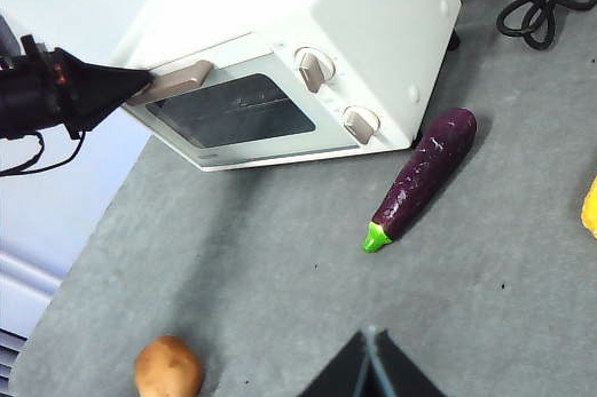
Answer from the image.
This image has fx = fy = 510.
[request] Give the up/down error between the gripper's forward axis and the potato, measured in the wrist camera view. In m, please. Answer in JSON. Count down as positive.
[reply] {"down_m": 0.236}
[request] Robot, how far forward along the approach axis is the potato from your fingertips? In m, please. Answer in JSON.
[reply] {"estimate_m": 0.319}
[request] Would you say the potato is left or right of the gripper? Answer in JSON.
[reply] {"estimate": "left"}
